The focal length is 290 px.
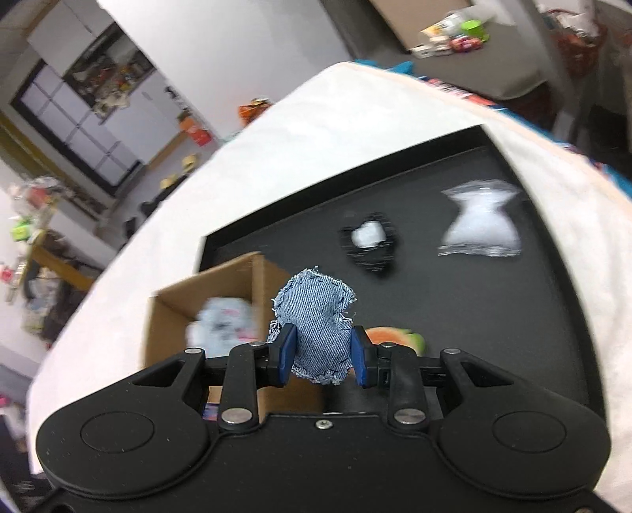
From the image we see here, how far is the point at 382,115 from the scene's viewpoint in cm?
41.2

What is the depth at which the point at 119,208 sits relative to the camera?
7.707 feet

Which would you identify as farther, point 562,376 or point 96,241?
point 96,241

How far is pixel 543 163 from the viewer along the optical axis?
240 mm

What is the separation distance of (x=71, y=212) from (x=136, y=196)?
848 millimetres

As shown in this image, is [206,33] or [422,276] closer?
[422,276]

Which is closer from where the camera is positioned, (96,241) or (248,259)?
(248,259)

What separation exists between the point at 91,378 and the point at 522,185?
0.81 m

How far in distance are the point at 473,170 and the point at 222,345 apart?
12.21 inches

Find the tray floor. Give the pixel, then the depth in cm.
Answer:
(493, 316), 21.6 cm

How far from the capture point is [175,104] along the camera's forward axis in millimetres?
2030

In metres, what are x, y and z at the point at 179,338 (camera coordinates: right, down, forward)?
(-0.157, 0.084, 0.288)

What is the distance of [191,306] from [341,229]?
0.592 ft

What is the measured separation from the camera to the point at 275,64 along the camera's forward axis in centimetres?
126.1

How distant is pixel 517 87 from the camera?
0.35 m

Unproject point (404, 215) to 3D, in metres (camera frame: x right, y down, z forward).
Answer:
(0.086, -0.049, 0.303)

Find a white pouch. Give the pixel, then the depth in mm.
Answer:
(480, 225), 234 mm

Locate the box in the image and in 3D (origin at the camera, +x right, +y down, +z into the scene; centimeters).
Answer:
(221, 288), at (-9.6, 2.5, 26.7)

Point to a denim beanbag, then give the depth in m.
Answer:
(316,316), 0.137 m

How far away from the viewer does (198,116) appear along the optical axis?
1362 millimetres

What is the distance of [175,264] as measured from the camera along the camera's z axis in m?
0.48
